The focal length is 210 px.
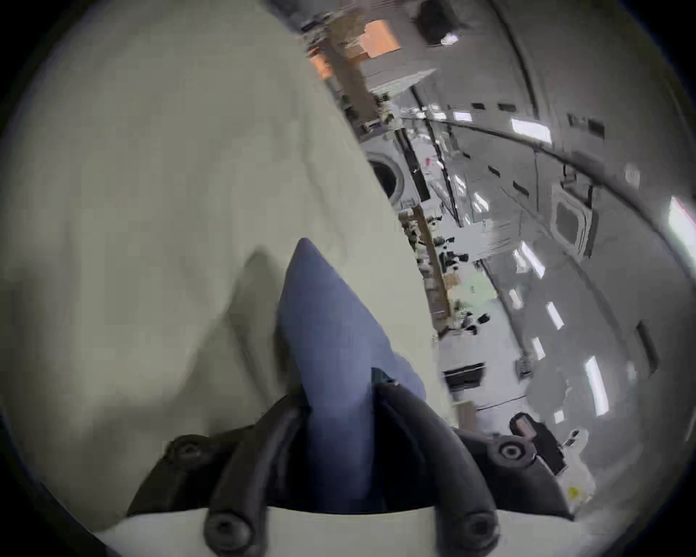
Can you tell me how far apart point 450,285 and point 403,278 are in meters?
2.35

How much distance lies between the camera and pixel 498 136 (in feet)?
11.53

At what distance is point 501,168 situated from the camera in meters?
6.04

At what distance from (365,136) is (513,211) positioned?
7080mm

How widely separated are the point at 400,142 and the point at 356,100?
1.437 feet

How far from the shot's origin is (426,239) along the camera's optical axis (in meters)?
1.60

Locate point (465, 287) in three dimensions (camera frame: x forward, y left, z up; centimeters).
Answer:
(501.0, -316.6, -22.0)

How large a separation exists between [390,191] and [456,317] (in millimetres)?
3451

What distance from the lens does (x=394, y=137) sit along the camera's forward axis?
1.12 m

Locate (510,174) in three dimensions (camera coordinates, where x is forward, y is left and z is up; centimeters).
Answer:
(565.1, -623.9, 404.1)

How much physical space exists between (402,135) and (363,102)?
0.35 metres

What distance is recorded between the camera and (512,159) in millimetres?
4986

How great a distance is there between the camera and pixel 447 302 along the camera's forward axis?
212.0 centimetres

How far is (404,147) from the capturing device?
1157 millimetres

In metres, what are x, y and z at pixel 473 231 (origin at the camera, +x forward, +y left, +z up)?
(6.053, -4.216, 1.599)

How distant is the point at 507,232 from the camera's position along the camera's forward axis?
5559mm

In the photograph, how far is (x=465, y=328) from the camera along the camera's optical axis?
12.163 feet

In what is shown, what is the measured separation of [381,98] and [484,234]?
570.0cm

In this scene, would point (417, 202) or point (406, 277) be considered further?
point (417, 202)
